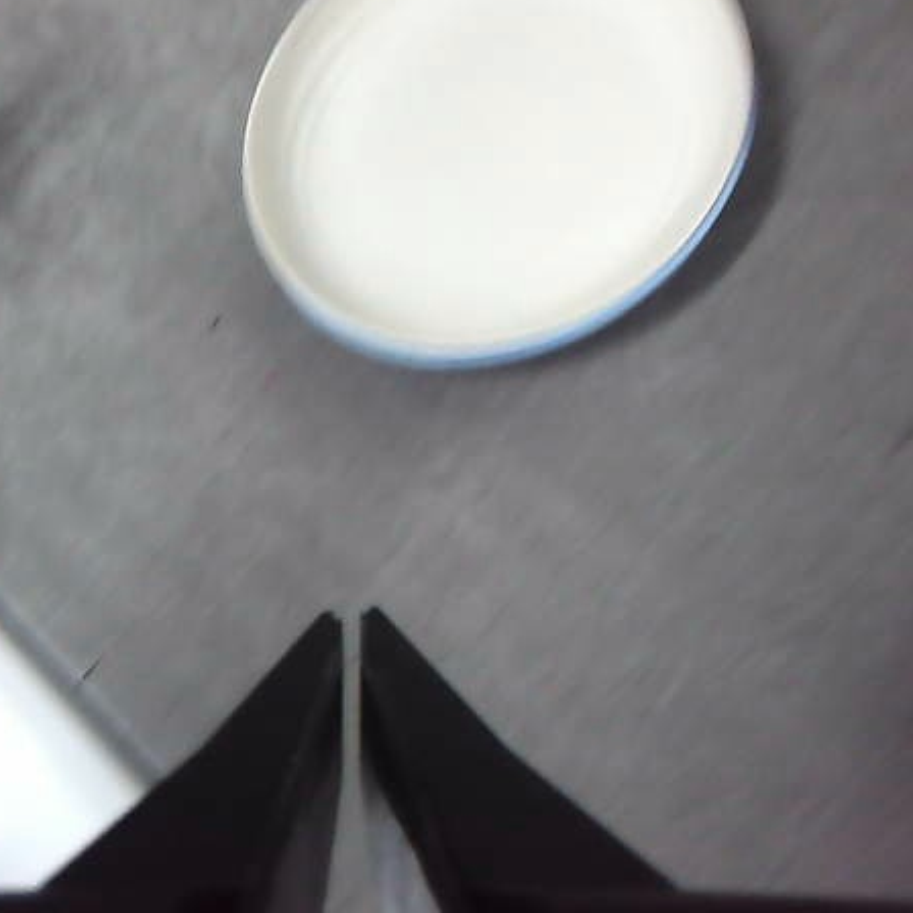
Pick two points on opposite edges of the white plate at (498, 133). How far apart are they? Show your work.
Physical span ≈ 20.7 cm
Edges: (243, 151), (748, 151)
Span in the image = 748 − 243 = 505 px
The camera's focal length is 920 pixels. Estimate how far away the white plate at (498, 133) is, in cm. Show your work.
Distance from the camera = focal length × physical span ÷ span in the image = 920 × 20.7 ÷ 505 = 37.7 cm
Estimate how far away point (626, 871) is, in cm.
6.8
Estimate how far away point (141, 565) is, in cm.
38.8
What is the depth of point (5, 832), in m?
0.358
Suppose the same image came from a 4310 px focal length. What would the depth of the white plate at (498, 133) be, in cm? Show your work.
Distance from the camera = focal length × physical span ÷ span in the image = 4310 × 20.7 ÷ 505 = 176.7 cm
